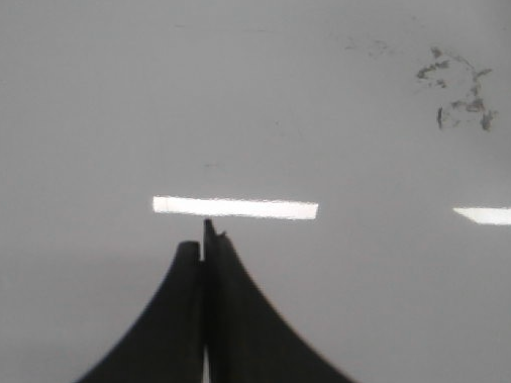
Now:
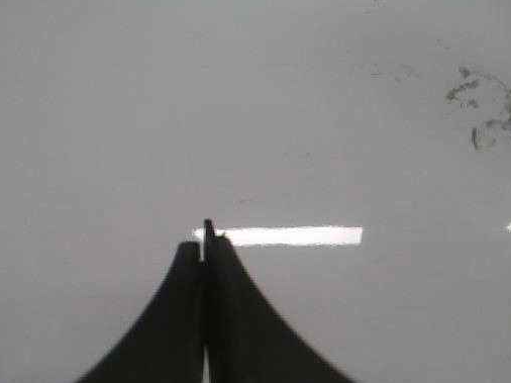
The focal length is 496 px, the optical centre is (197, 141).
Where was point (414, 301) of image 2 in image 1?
[368, 274]
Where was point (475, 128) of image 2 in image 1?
[440, 109]
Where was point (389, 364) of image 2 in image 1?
[339, 333]
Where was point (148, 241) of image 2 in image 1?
[109, 201]
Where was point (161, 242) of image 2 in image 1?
[122, 203]
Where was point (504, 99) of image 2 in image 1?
[471, 82]
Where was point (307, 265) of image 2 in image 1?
[267, 233]
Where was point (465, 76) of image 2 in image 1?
[436, 56]
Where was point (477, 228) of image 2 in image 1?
[434, 207]
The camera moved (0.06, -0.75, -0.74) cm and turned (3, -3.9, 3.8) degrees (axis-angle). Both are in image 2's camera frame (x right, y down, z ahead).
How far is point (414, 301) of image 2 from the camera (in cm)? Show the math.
Match in image 1: (368, 274)
Lens distortion: small
Corrected for the turn = (368, 274) rotated by (-3, 3.9, -3.8) degrees = (420, 293)
Shift in y = 293 - 301 = -8 px, too small to triangulate
Depth ≈ 31.1 cm
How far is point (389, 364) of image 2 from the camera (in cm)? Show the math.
Match in image 1: (339, 333)
Lens distortion: small
Corrected for the turn = (339, 333) rotated by (-3, 3.9, -3.8) degrees = (394, 357)
Shift in y = 357 - 364 = -7 px, too small to triangulate
Depth ≈ 30.5 cm
